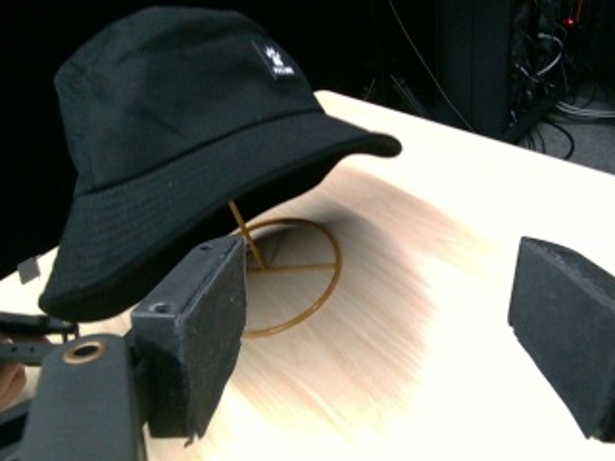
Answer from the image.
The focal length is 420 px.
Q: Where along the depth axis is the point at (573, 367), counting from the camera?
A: 7.5 cm.
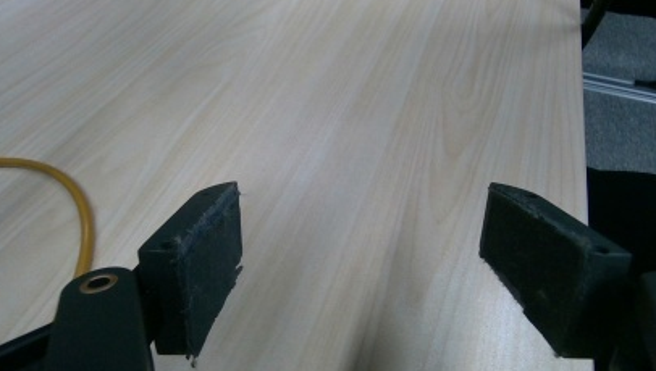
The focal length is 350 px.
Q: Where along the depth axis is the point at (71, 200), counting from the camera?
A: 18.8 cm.
